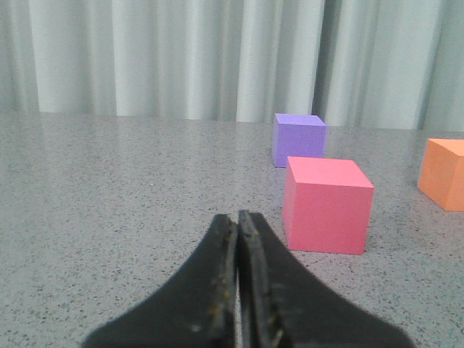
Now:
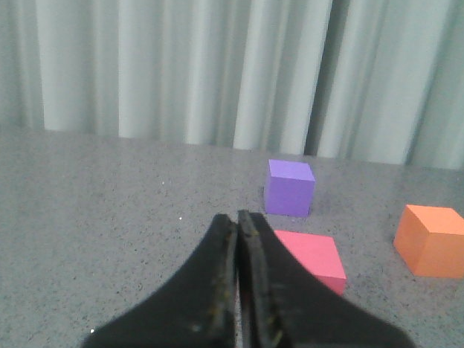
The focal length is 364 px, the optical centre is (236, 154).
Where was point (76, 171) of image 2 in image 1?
[72, 141]
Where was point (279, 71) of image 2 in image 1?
[279, 37]
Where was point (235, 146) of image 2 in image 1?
[238, 118]
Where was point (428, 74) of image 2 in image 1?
[434, 30]
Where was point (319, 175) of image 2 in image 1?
[328, 138]
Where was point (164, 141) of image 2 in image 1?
[164, 118]
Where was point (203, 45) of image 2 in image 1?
[199, 12]
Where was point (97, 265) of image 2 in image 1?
[94, 209]
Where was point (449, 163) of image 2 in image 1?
[463, 127]
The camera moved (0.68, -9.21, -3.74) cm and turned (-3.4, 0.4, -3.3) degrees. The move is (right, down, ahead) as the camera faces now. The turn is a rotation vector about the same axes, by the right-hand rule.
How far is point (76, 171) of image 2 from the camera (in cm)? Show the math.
Same point in image 1: (72, 141)
Lens distortion: small
Corrected for the turn = (72, 141) rotated by (3.4, -0.4, 3.3) degrees = (70, 110)
Parallax in y = 110 − 171 = -61 px
Pixels from centre = 110 − 154 = -44 px
Depth = (focal length × move down − pixels from centre × move ahead) / parallax = (364 × (-9.21) − (-44) × (-3.74)) / (-61) = (-3352.44 − 164.56) / (-61) = -3517 / (-61) = 57.7 cm
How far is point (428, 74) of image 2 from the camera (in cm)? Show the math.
Same point in image 1: (434, 30)
Lens distortion: small
Corrected for the turn = (434, 30) rotated by (3.4, -0.4, 3.3) degrees = (442, 18)
Parallax in y = 18 − 74 = -56 px
Pixels from centre = 18 − 154 = -136 px
Depth = (focal length × move down − pixels from centre × move ahead) / parallax = (364 × (-9.21) − (-136) × (-3.74)) / (-56) = (-3352.44 − 508.64) / (-56) = -3861.08 / (-56) = 68.9 cm
